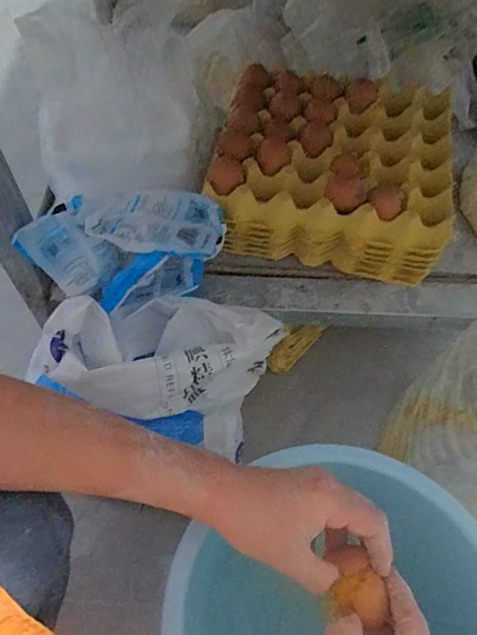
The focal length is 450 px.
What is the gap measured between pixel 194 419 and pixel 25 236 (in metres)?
0.302

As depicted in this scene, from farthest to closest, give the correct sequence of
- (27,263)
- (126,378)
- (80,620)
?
(80,620) → (27,263) → (126,378)

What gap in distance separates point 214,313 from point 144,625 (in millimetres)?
453

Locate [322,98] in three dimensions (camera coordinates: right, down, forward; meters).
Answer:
(0.117, -0.307, 0.680)

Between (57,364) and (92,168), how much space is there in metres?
0.239

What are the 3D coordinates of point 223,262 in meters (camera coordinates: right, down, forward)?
(-0.022, -0.074, 0.636)

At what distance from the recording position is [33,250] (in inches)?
20.67

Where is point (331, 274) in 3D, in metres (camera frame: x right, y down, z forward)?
(0.129, -0.058, 0.654)

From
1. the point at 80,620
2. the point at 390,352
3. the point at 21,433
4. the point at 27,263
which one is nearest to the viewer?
the point at 21,433

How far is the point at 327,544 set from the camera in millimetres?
379

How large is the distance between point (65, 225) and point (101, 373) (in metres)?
0.183

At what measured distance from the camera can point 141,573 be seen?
2.057ft

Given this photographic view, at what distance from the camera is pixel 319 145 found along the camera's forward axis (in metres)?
0.630

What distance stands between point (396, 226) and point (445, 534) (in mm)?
342

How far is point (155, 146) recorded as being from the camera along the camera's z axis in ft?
1.817

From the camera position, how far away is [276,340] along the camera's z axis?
2.110 ft

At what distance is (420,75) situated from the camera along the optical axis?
78.4 centimetres

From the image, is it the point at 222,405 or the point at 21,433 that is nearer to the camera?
the point at 21,433

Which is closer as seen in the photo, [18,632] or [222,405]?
[18,632]

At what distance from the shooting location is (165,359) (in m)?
0.508

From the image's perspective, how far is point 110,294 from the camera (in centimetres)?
55.2

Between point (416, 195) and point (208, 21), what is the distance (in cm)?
53.0
